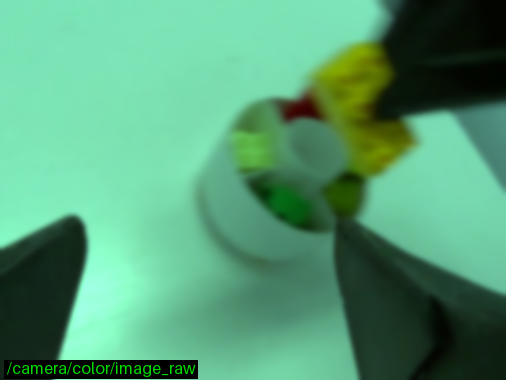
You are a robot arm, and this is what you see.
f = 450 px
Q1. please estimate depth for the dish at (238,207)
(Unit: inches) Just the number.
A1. 15.9

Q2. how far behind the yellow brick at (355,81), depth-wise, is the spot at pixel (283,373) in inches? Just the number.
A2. 7.3

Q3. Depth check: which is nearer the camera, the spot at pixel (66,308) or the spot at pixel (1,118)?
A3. spot at pixel (66,308)

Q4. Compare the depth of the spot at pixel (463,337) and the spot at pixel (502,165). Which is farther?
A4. spot at pixel (502,165)

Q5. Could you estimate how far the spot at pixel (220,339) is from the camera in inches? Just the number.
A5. 15.7

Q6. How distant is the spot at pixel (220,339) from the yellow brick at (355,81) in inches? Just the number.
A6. 10.5

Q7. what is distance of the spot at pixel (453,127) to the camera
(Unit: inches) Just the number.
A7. 28.6

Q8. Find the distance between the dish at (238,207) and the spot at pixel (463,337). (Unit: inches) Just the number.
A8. 13.3

